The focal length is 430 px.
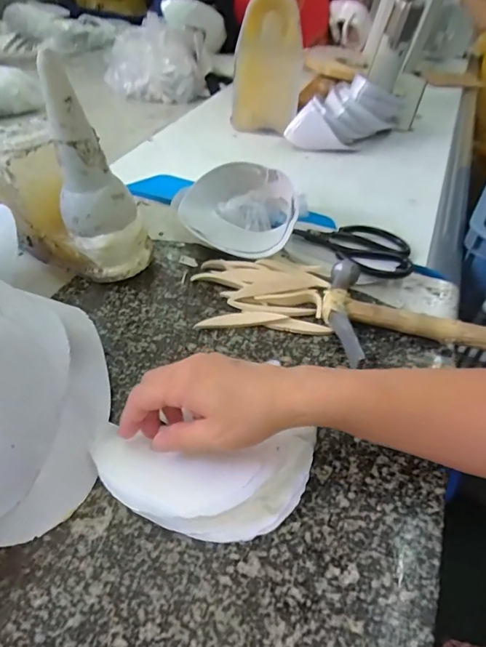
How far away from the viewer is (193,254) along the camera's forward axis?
0.492m

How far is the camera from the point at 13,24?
1640 mm

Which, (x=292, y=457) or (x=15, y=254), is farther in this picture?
(x=15, y=254)

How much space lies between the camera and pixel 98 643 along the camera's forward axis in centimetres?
23.6

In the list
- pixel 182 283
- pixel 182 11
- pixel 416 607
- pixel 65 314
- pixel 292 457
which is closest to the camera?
pixel 416 607

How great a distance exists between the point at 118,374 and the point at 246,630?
0.683ft

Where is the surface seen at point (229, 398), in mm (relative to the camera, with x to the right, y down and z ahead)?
(-8, 45, 260)

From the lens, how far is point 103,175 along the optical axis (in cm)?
39.4

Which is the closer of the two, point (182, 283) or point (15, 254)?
point (182, 283)

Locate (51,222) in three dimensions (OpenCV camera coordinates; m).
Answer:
(-0.197, -0.103, 0.442)

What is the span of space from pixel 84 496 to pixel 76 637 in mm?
78

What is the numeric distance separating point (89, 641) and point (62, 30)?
1955mm

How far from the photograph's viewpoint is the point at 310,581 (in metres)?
0.264

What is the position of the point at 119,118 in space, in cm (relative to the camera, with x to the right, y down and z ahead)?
(-23.7, -39.3, 82.8)

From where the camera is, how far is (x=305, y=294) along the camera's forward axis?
43.0 centimetres

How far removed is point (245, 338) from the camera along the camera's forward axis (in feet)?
1.322

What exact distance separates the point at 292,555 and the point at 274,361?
15.9 cm

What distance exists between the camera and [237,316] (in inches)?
16.30

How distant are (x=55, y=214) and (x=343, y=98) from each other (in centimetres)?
52.1

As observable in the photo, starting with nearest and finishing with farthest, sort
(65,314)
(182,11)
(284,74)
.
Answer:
(65,314) → (284,74) → (182,11)

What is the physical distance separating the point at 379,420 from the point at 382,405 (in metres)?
0.012

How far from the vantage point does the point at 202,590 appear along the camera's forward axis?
0.257 meters

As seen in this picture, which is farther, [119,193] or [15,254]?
[15,254]
